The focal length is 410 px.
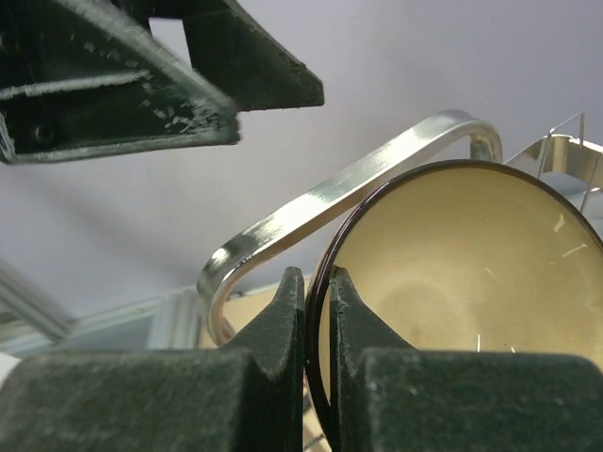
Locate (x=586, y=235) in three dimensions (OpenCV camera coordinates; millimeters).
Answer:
(116, 4, 159)

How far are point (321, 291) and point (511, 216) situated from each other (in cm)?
9.4

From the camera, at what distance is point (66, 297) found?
0.792 metres

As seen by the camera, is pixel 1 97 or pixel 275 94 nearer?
pixel 1 97

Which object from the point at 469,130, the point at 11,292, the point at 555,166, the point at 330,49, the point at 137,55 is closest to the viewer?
the point at 137,55

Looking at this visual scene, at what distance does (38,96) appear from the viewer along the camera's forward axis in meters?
0.143

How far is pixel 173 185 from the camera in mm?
639

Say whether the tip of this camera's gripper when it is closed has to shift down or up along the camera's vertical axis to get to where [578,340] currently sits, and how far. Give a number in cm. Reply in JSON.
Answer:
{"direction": "down", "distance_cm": 2.9}

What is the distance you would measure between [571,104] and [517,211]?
0.554 metres

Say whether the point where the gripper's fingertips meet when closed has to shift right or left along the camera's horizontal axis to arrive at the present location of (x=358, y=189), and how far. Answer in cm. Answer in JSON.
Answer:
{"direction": "right", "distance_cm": 2.2}

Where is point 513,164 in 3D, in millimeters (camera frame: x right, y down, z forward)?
(132, -38, 248)

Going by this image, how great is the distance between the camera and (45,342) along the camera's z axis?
0.809 meters

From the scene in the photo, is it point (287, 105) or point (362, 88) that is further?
point (362, 88)

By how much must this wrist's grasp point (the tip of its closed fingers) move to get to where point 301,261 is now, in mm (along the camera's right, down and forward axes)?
(-6, 47, 601)

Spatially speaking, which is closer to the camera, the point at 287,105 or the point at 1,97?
the point at 1,97

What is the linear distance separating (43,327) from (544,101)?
3.089 feet

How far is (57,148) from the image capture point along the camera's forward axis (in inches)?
5.96

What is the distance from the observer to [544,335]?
16.3 centimetres

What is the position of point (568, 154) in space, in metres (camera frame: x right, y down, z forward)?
(0.164, -0.044, 0.241)

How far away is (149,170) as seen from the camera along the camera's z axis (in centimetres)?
61.9

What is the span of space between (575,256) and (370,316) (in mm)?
118

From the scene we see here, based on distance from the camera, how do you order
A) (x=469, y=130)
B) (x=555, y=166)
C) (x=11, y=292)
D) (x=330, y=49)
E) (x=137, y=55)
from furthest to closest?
(x=11, y=292), (x=330, y=49), (x=555, y=166), (x=469, y=130), (x=137, y=55)

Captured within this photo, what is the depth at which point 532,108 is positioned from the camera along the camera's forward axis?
1.922 ft

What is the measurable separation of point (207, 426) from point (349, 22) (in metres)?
0.540

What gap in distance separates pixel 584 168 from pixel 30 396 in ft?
0.935

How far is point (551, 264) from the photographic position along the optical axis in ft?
0.541

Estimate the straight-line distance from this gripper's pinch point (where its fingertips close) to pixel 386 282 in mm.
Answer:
29
